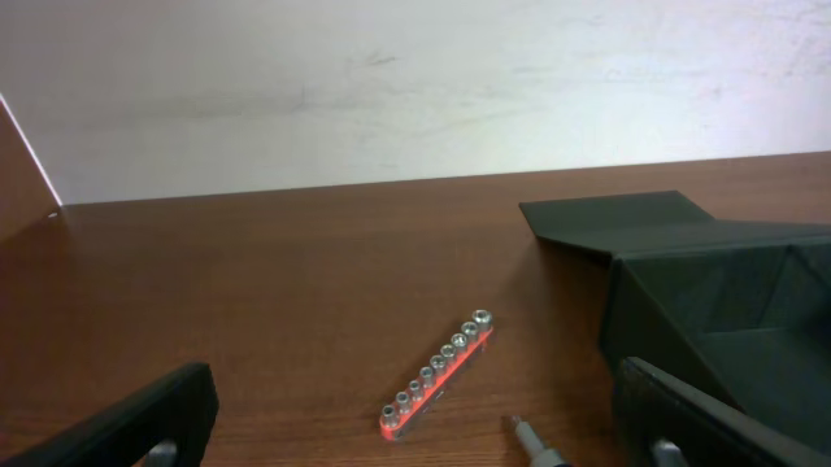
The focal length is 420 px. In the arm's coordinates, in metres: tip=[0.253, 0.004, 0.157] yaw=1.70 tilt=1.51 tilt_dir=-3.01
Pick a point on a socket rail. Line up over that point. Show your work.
Socket rail: at (438, 374)
Going straight down, the gripper lands: below the image
Offset right in the image ≈ 0.005 m
Offset up in the image ≈ 0.141 m
Image right, in the arm's axes = (cos(yaw), sin(yaw)) = (cos(1.70), sin(1.70)) = (-0.129, 0.992)
Image up, in the arm's axes = (-sin(yaw), cos(yaw)) = (-0.992, -0.129)
Move = offset right × image right + offset up × image up = 0.005 × (-0.129, 0.992) + 0.141 × (-0.992, -0.129) = (-0.141, -0.013) m
New position = tip + move = (0.253, 0.004) + (-0.141, -0.013) = (0.112, -0.009) m
Distance to move = √((-0.141)² + (-0.013)²) = 0.142 m
Lined up before the move (within 0.02 m)? 0.142 ≥ 0.02, so no
